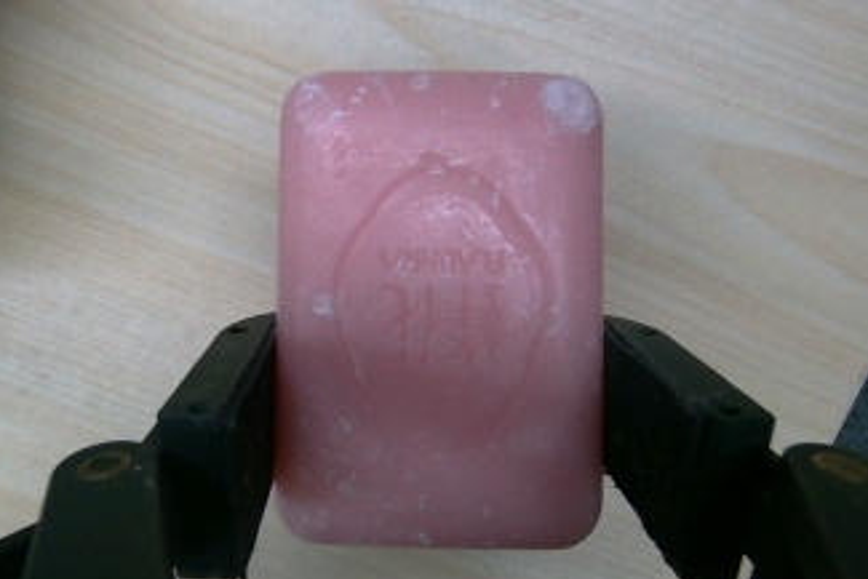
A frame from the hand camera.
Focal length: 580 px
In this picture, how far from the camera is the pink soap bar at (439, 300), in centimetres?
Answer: around 8.5 cm
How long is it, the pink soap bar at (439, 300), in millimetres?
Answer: around 71 mm
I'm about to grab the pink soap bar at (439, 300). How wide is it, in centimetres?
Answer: around 4.9 cm
